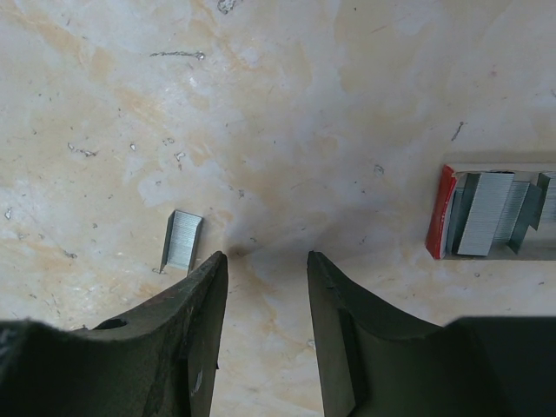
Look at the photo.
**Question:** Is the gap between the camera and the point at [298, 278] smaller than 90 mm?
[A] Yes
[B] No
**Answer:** B

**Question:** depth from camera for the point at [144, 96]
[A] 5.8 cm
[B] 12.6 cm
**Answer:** B

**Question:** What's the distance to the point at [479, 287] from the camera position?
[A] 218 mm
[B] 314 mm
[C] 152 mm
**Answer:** C

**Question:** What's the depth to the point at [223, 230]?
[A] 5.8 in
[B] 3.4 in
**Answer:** A

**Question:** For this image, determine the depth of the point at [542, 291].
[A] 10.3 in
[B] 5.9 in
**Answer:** B

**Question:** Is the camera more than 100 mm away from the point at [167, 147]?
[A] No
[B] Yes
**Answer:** B

